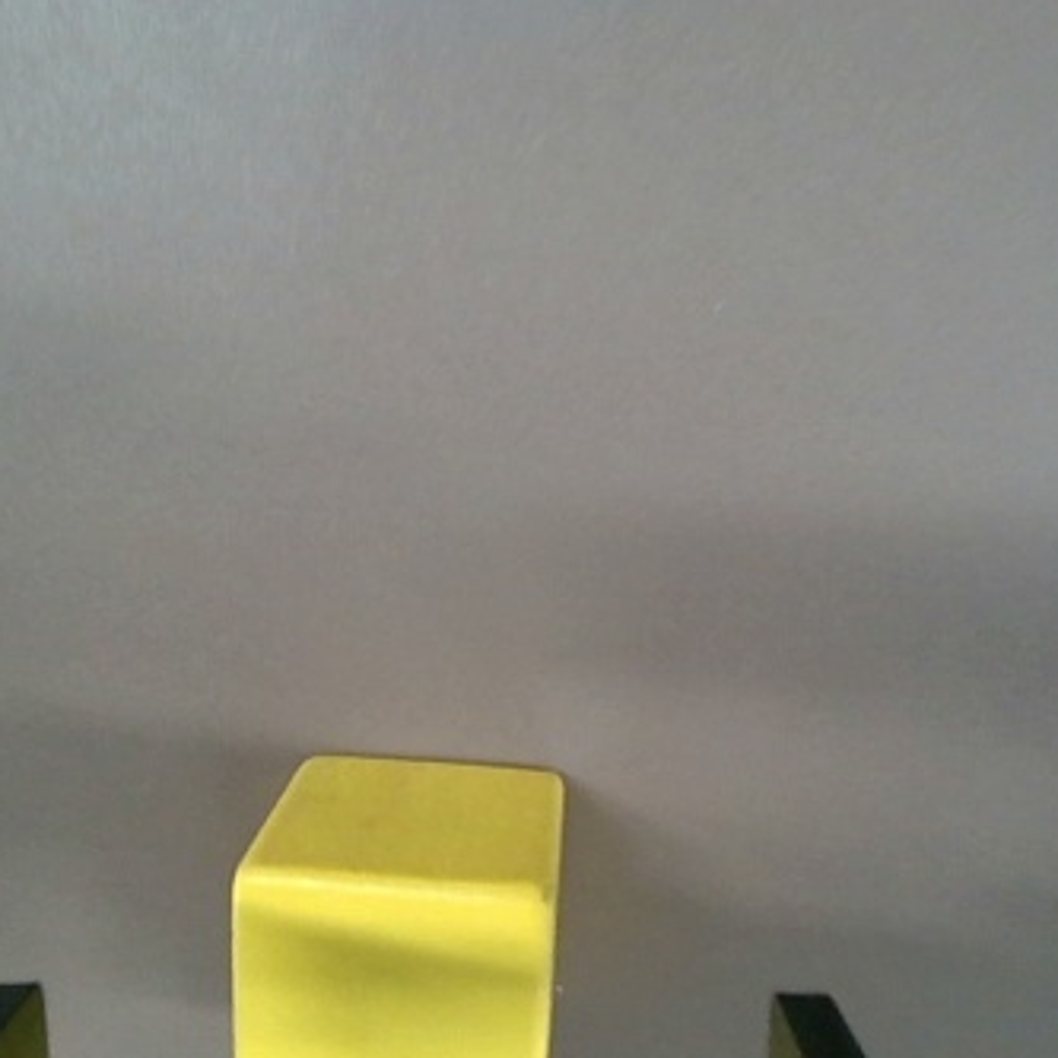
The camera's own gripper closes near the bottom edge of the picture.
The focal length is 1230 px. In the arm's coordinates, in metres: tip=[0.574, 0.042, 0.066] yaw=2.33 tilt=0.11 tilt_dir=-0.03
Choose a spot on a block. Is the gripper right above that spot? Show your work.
Block: at (398, 999)
Going straight down, the gripper lands at: (440, 939)
Error right in the picture ≈ -0.006 m
Error up in the picture ≈ -0.011 m
Picture right, in the arm's axes = (cos(yaw), sin(yaw)) = (cos(2.33), sin(2.33)) = (-0.688, 0.725)
Picture up, in the arm's axes = (-sin(yaw), cos(yaw)) = (-0.725, -0.688)
Move = error right × picture right + error up × picture up = -0.006 × (-0.688, 0.725) + (-0.011) × (-0.725, -0.688) = (0.012, 0.003) m
Goal = tip + move = (0.574, 0.042) + (0.012, 0.003) = (0.586, 0.045) m
Length of the move = √(0.012² + 0.003²) = 0.012 m
Lined up (within 0.02 m)? 0.012 < 0.02, so yes
